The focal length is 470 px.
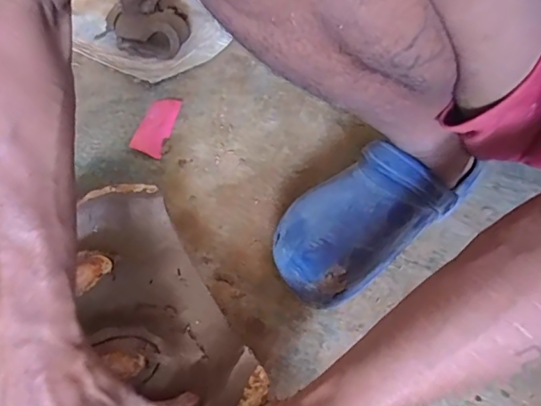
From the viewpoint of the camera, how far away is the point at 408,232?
18.70 inches

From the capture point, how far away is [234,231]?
0.516 meters

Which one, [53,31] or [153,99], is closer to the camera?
[53,31]

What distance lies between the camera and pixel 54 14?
308mm

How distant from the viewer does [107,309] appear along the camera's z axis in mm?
405

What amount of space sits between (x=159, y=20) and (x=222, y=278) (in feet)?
1.427

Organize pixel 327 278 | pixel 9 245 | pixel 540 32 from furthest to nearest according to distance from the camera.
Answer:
pixel 327 278
pixel 540 32
pixel 9 245

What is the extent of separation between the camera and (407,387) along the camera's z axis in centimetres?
29.6

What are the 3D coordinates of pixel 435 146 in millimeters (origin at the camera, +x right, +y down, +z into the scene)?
(142, -49, 441)

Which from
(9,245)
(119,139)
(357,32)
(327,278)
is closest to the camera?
(357,32)

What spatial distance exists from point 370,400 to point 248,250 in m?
0.233

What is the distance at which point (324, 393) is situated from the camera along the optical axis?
0.311 m

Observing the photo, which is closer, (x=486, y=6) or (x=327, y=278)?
(x=486, y=6)

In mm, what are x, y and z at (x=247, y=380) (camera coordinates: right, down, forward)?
(-18, 132, 346)

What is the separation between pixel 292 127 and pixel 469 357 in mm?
403

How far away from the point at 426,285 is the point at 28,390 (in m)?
0.260

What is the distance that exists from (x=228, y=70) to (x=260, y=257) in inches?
13.16

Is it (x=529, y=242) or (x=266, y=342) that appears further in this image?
(x=266, y=342)

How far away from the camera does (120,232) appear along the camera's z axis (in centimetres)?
44.7

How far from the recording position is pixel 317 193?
49.3cm

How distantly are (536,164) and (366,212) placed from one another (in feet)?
0.506

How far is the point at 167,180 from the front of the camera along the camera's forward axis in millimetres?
567

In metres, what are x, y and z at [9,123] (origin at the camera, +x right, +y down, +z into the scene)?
(-0.165, -0.050, 0.278)
